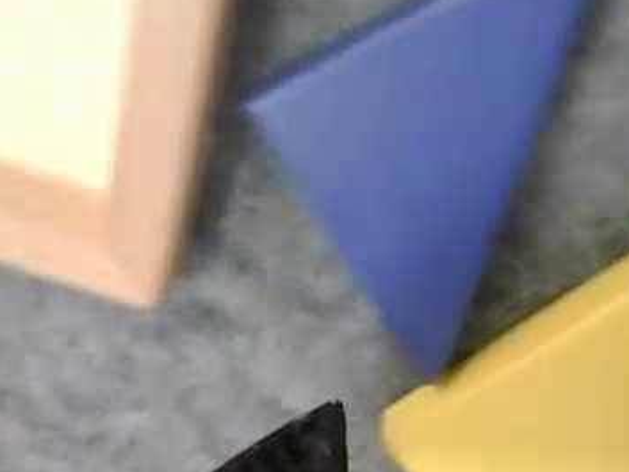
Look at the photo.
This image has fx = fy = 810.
The tray located at [168, 107] lies at a distance from the yellow triangle located at [601, 419] of about 75 mm.
The camera is separated from the surface at [163, 145] by 106 mm.
Straight-line distance, the surface at [163, 145] to the surface at [442, 330]: 45 mm.
Depth comparison of the surface at [442, 330] and the surface at [22, 326]: the farther is the surface at [22, 326].
Seen from the camera, the surface at [453, 56] lies at a depth of 96 mm.
